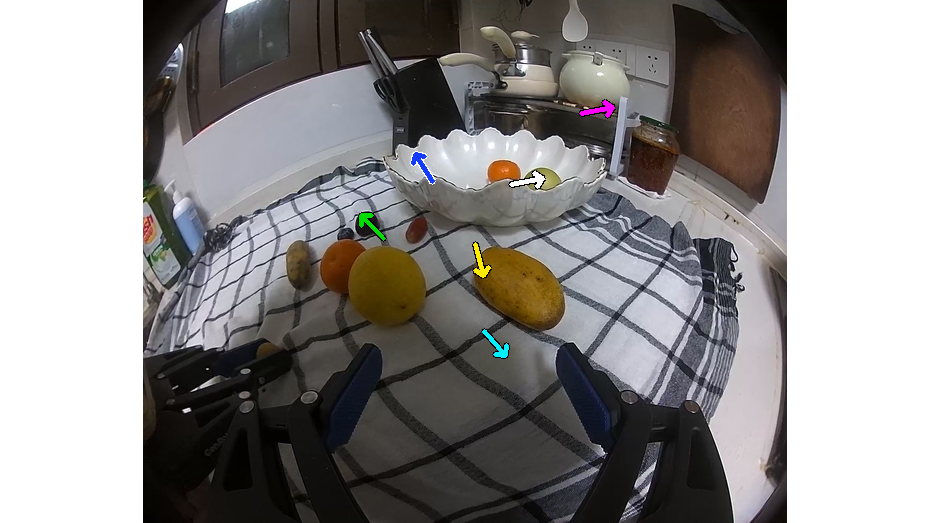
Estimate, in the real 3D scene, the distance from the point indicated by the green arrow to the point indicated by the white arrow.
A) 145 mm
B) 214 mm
B)
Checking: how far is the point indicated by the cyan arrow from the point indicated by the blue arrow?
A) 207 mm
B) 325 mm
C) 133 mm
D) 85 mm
B)
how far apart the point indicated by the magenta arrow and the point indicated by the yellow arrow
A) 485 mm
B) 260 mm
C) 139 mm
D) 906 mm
A)
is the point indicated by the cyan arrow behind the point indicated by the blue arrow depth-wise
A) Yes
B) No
B)
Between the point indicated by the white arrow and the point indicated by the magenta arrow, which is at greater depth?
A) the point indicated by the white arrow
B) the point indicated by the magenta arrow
B)
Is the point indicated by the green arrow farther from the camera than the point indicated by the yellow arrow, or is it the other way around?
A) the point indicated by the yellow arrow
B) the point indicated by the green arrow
B)
